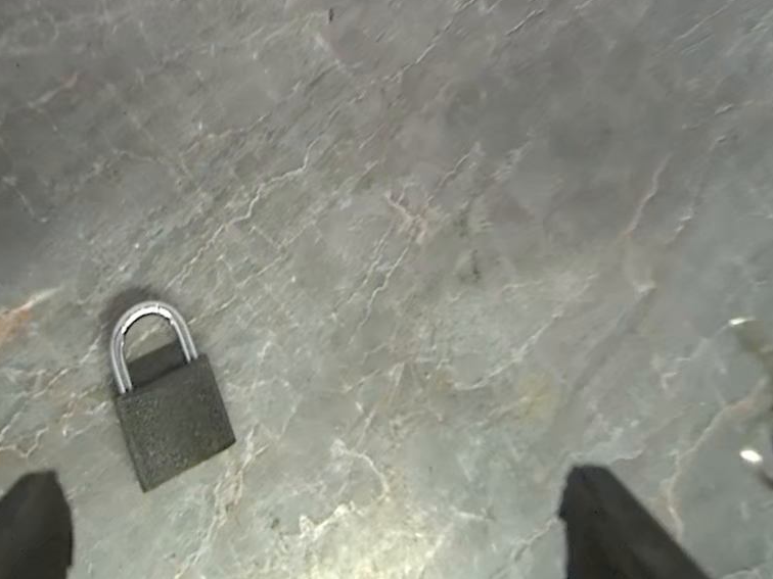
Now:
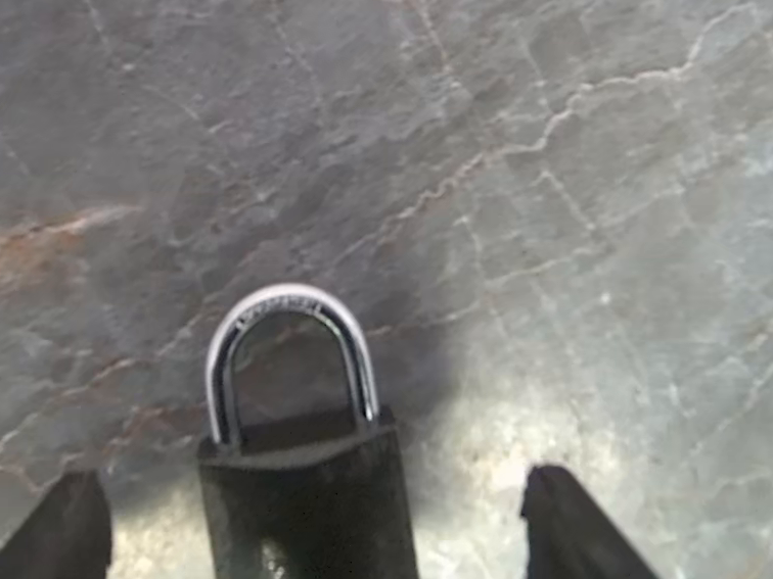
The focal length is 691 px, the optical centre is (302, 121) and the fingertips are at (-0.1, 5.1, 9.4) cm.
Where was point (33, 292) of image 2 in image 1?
[9, 346]
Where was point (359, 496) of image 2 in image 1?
[196, 400]
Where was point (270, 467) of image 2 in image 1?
[150, 397]
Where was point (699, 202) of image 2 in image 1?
[324, 225]
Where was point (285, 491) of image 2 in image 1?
[161, 399]
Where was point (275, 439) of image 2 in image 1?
[151, 381]
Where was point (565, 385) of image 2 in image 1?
[285, 325]
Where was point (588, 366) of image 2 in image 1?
[293, 313]
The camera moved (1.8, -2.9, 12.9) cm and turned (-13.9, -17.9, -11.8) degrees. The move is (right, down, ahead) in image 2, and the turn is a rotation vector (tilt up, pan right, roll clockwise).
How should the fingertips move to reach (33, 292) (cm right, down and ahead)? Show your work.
Same point in image 1: (9, 346)
Lens distortion: small
Without the rotation = (9, 346) rotated by (13.9, 17.9, 11.8) degrees = (228, 125)
Shift in x = 228 - 33 = 195 px
Pixels from centre = 228 - 302 = -74 px
Depth = (focal length * move right - pixels from centre * move ahead) / shift = (691 * 1.8 - (-74) * 12.9) / 195 = (1243.8 - (-954.6)) / 195 = 2198.4 / 195 = 11.3 cm
Right of the camera: about -4.4 cm
Down from the camera: about 2.6 cm
Offset = (right, down, depth) - fingertips = (-4.4, 2.6, 11.3) - (-0.1, 5.1, 9.4) = (-4.3, -2.5, 1.9) cm
Would closing now pinch that exact spot? no
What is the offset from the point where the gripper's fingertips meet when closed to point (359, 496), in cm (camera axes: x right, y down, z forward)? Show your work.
Same point in image 1: (196, 400)
Lens distortion: small
Without the rotation = (196, 400) rotated by (13.9, 17.9, 11.8) degrees = (378, 214)
Shift in y = 214 - 496 = -282 px
Pixels from centre = 214 - 121 = 93 px
Depth = (focal length * move down - pixels from centre * move ahead) / shift = (691 * (-2.9) - 93 * 12.9) / (-282) = (-2003.9 - 1199.7) / (-282) = -3203.6 / (-282) = 11.4 cm
Right of the camera: about 0.9 cm
Down from the camera: about 5.8 cm
Offset = (right, down, depth) - fingertips = (0.9, 5.8, 11.4) - (-0.1, 5.1, 9.4) = (1.0, 0.7, 2.0) cm
Would closing now pinch that exact spot? maybe
